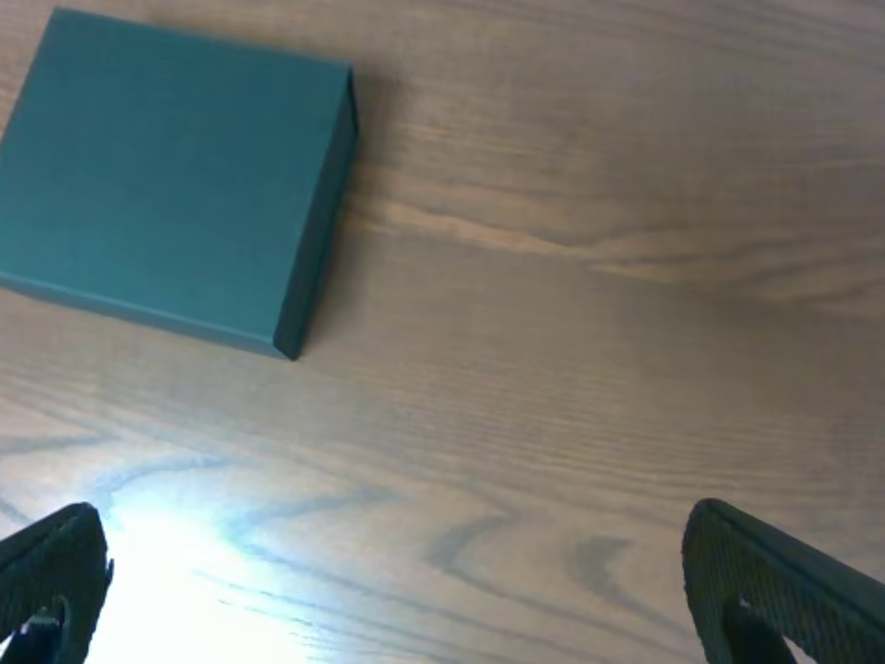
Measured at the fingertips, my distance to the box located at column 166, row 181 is 12.6 inches.
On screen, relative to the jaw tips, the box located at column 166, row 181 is higher.
